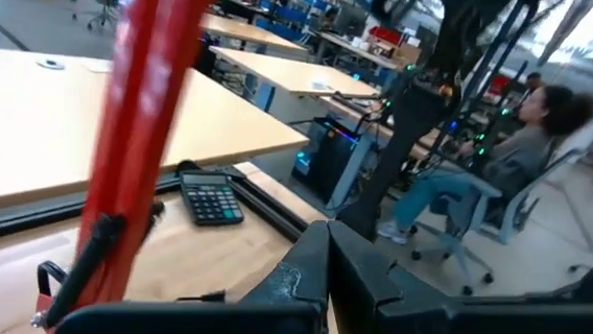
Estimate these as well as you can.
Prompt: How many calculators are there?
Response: There is one calculator.

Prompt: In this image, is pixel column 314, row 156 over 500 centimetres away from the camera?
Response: No

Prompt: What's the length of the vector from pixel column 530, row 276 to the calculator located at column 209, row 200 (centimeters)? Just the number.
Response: 297

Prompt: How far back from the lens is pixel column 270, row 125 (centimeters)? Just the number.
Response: 141

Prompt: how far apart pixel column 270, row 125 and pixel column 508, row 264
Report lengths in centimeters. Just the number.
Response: 246

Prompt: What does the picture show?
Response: A tilted view of a workshop or lab with wooden-topped tables, a calculator, a blurry red bar up close, dark gripper fingers at the bottom edge, and a person seated on an office chair at the right.

